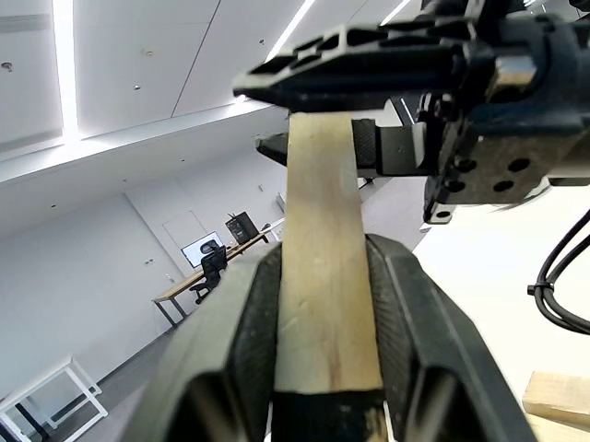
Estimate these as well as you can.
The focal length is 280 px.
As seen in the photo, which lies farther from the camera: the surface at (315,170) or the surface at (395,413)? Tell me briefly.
The surface at (315,170).

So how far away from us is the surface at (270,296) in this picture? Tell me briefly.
Somewhere near 7.5 cm.

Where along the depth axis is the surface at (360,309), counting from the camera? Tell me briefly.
About 7.9 cm from the camera.

